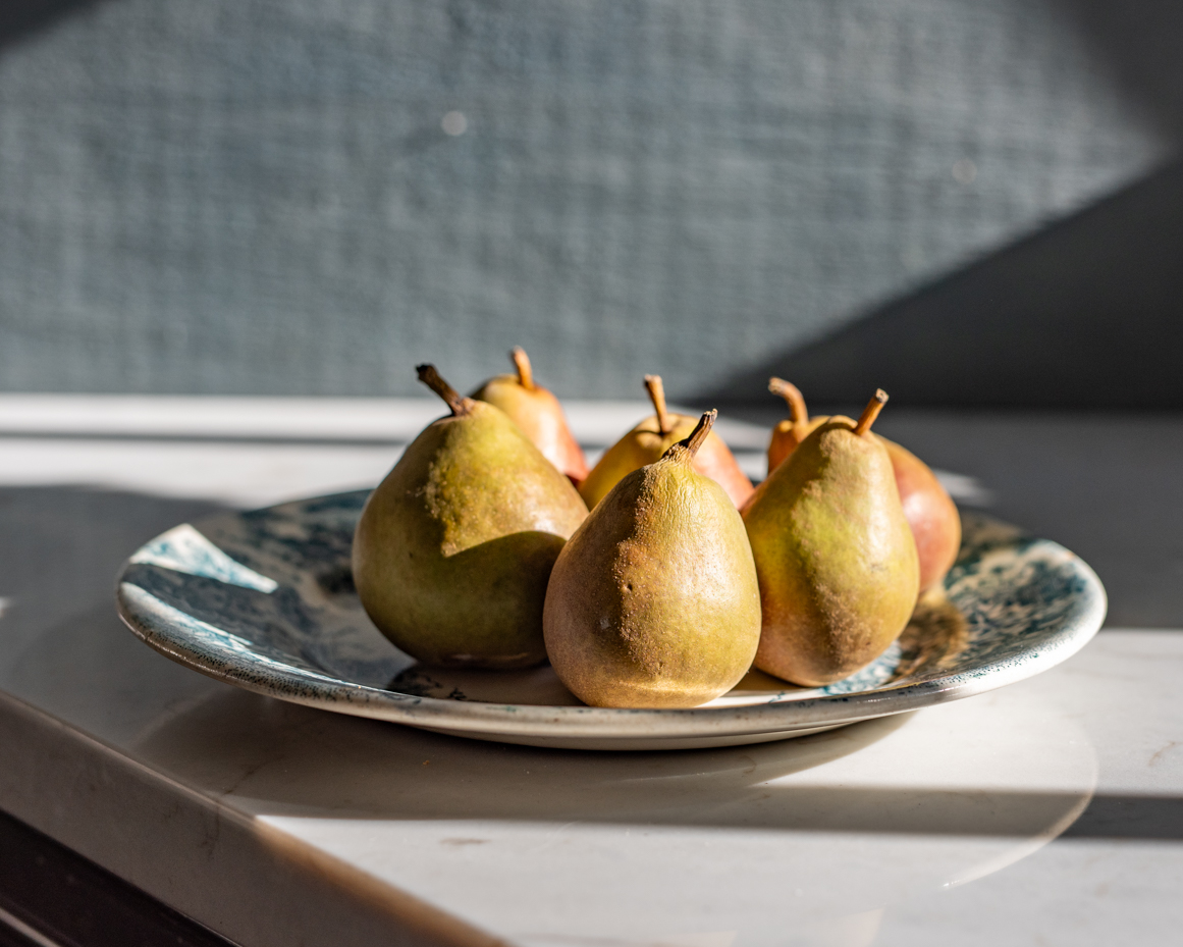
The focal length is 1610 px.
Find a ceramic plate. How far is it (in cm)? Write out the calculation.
Pixel: (345, 662)
Edge pixels: (125, 619), (1070, 654)
Span in the image = sqrt((1070 - 125)^2 + (654 - 619)^2) = 946 px
Actual span: about 27.5 cm
Distance from the camera = focal length * actual span / span in the image = 1610 * 27.5 / 946 = 46.8 cm
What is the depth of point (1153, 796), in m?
0.411
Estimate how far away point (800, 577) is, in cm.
45.0
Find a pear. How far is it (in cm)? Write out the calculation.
Pixel: (464, 540)
Edge pixels: (449, 663), (480, 403)
Span in the image = sqrt((480 - 449)^2 + (663 - 403)^2) = 262 px
Actual span: about 7.5 cm
Distance from the camera = focal length * actual span / span in the image = 1610 * 7.5 / 262 = 46.1 cm
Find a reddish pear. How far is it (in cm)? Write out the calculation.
Pixel: (536, 416)
Edge pixels: (504, 375), (585, 478)
Span in the image = sqrt((585 - 504)^2 + (478 - 375)^2) = 131 px
Actual span: about 4.5 cm
Distance from the camera = focal length * actual span / span in the image = 1610 * 4.5 / 131 = 55.3 cm
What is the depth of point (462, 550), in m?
0.456
